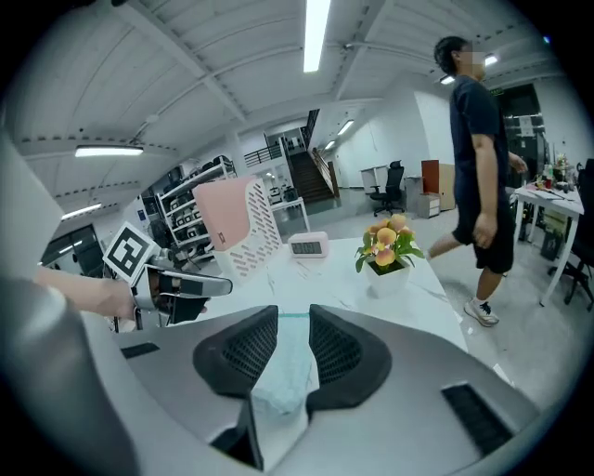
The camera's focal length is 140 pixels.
Is the separation between the point at (187,268) and the camera under 6.9 m? Answer: Yep
How far is it from the point at (372,206) over to the point at (359,133)? No need to be exact. Answer: About 2.3 m.
For this image, determine the depth of the point at (359,133). No need to be exact. Answer: 3.4 m.
Depth to the point at (206,280), please. No need to be exact. Answer: I'd say 0.2 m.
Does the point at (326,108) lie beyond 1 m of the camera? Answer: Yep
Need depth of the point at (372,206) from the camera. No need to be exact. Answer: About 3.2 m.
Checking: how far is the point at (418,259) from my camera right now? No need to be exact. Answer: I'd estimate 0.3 m.
